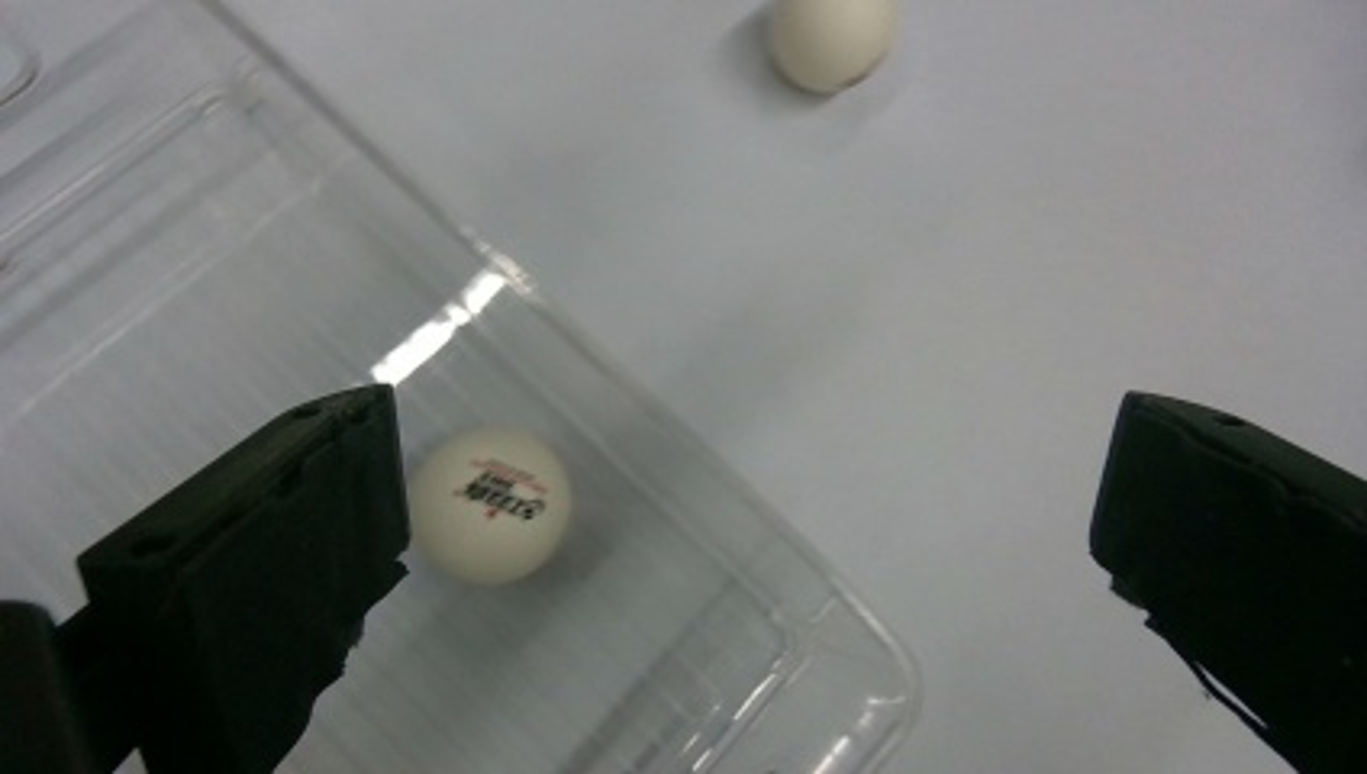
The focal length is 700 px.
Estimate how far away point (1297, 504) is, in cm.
6.4
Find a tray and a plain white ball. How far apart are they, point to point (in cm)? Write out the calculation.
Tray: pixel (240, 275), depth ≈ 20.9 cm
Plain white ball: pixel (491, 482), depth ≈ 16.2 cm
Difference across the image ≈ 10.5 cm
Depth difference = 20.9 - 16.2 = 4.7 cm
Straight-line distance = sqrt(difference across the image^2 + depth difference^2) = sqrt(10.5^2 + 4.7^2) = 11.5 cm
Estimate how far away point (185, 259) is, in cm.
20.8
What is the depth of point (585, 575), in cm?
20.4
